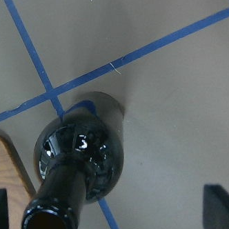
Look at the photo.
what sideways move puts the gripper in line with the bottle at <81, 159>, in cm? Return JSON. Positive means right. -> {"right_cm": -1.1}
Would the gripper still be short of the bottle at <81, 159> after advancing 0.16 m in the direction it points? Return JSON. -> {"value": false}
